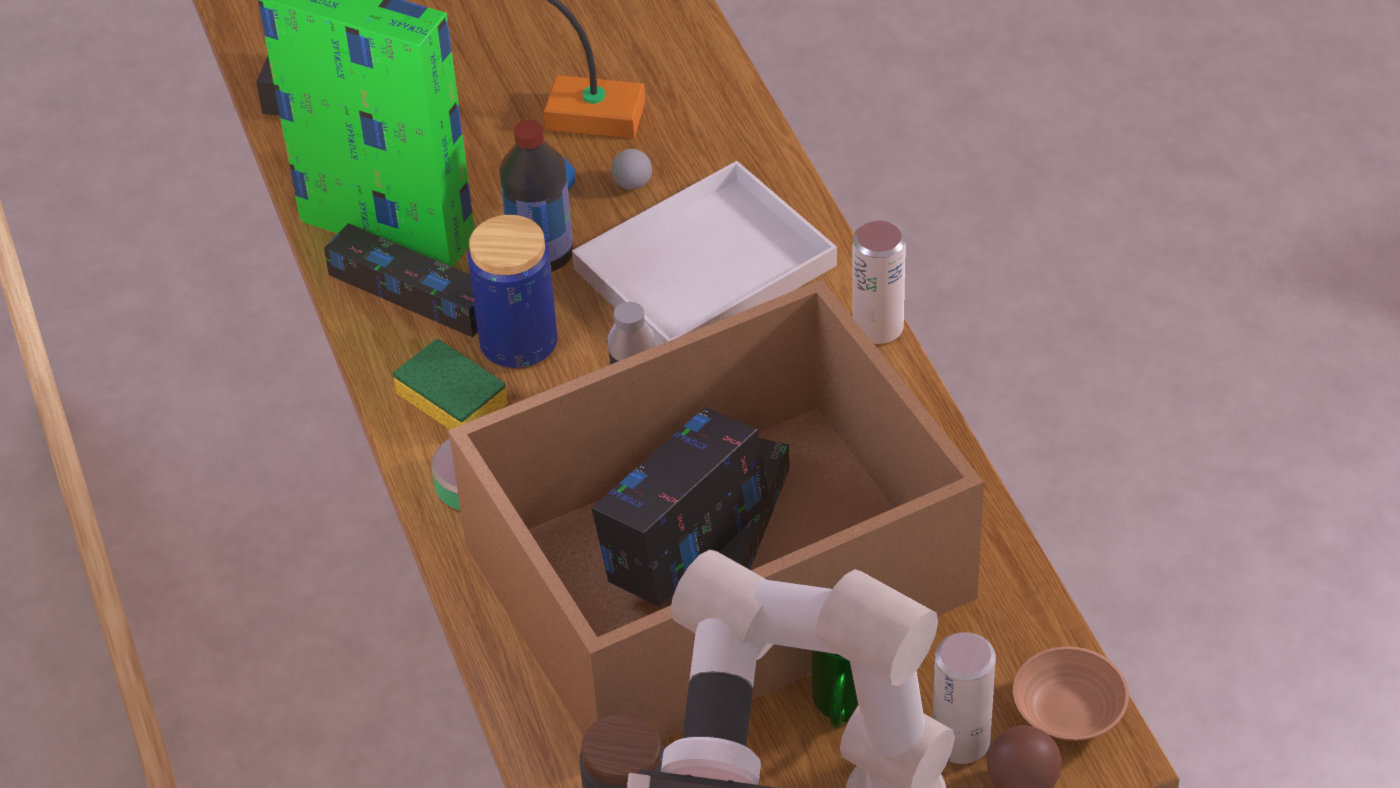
Query: Is the bowl located at (1071,693) less than 1.1 meters out from the lens?
Result: no
Query: closest to cam between the box located at (681,504) and point (231,393)? Reply in plain English.
Result: The box located at (681,504) is closer to the camera.
Query: Check if the can located at (879,280) is closer to camera than point (147,191).
Result: yes
Query: what is distance of point (741,340) to the camera
I need it in metres. Reply in plain English.
Result: Looks like 2.77 meters.
Query: Can you tell how far point (827,91) is from the camera? I need it in metres. Reply in plain English.
Result: I'd estimate 4.25 meters.
Query: Out of point (739,748) and point (781,716), which one is the farther away? Reply in plain English.
Result: Probably point (781,716).
Query: Does point (47,103) sit beyond the 2 meters mark from the camera?
Result: yes
Query: how far between the can located at (879,280) and the bowl located at (1071,693)
I need it in metres. Reply in plain English.
Result: roughly 0.49 meters
